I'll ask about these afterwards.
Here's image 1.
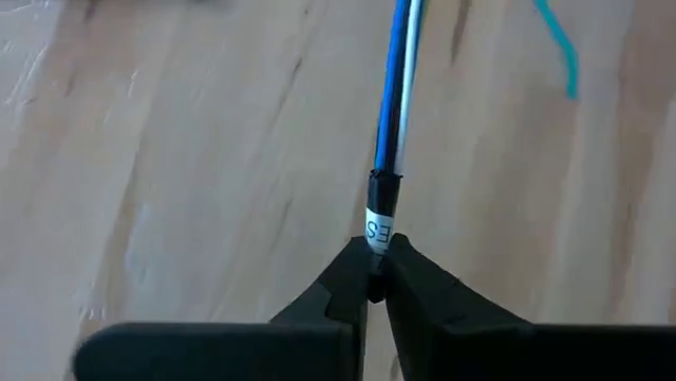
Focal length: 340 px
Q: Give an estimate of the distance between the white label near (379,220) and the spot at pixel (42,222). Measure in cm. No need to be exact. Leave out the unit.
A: 13
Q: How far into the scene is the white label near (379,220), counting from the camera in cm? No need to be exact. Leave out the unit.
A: 10
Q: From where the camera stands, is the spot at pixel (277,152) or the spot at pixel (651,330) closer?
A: spot at pixel (651,330)
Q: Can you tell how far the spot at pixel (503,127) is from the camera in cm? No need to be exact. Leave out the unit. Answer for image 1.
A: 15
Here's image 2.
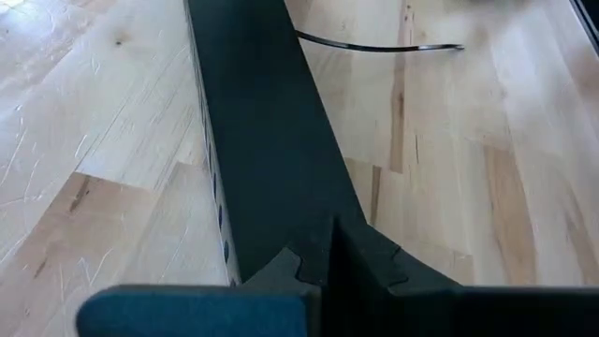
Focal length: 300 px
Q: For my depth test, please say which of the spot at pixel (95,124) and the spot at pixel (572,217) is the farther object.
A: spot at pixel (572,217)
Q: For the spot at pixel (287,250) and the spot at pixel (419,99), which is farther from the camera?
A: spot at pixel (419,99)
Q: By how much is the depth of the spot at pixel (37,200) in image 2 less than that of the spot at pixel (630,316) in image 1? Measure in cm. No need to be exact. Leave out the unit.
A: 3
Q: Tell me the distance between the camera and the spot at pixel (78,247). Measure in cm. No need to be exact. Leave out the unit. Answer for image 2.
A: 11
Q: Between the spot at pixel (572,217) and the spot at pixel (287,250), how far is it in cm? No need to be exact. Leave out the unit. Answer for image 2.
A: 18
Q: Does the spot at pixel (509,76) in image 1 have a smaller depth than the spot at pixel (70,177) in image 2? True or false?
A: false
